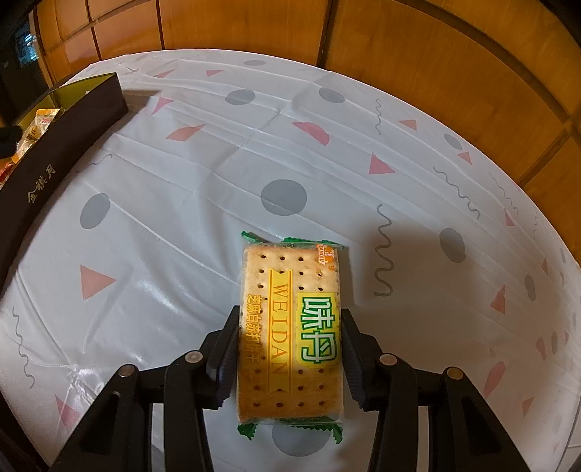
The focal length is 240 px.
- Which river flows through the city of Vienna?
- The Danube flows through Vienna.
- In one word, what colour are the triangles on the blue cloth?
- Pink
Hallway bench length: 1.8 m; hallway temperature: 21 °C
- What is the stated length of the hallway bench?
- 1.8 m
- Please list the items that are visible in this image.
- Cracker packet, patterned cloth, dark box, black gripper fingers
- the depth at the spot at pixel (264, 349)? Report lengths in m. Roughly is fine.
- 0.09m.
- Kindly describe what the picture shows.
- A packet of round crackers lies between two black gripper fingers on a pale cloth printed with dots, triangles and squiggles, with a dark open box at the left and a brown surface behind.
